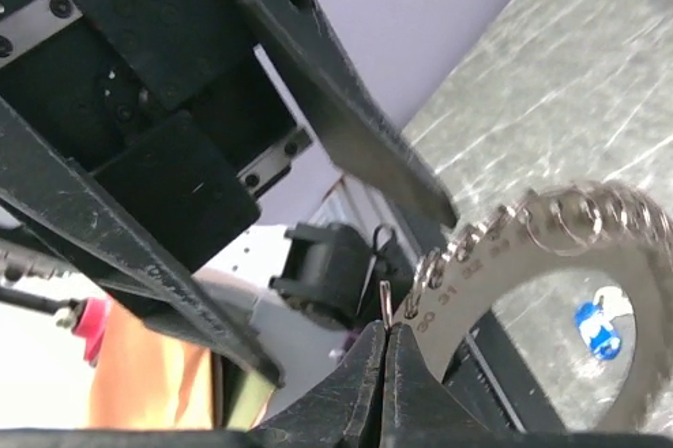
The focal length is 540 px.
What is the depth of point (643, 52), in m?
0.475
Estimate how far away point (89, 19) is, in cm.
15.5
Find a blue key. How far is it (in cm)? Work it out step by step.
Position in the image: (601, 337)
Endpoints: (581, 307), (614, 357)
Apparent size = sqrt((614 - 581)^2 + (357 - 307)^2) = 60 px
Actual size ≈ 4.7 cm
Depth = focal length * actual size / apparent size = 540 * 4.7 / 60 = 42.3 cm
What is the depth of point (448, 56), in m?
0.711
